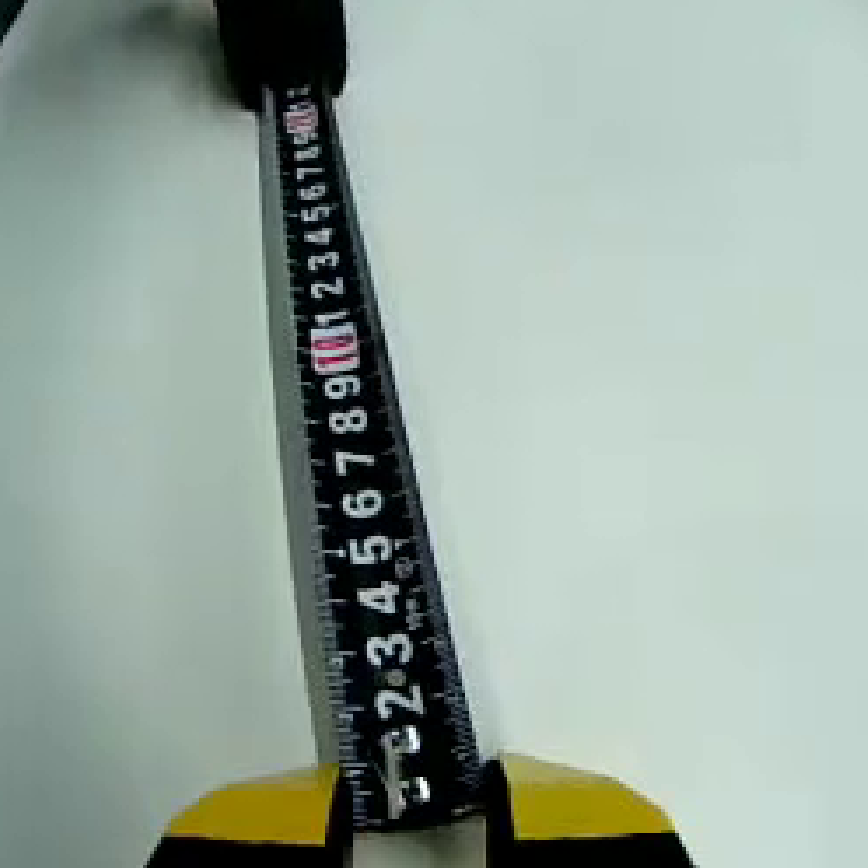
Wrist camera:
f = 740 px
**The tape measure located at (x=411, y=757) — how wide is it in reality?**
0.9 in

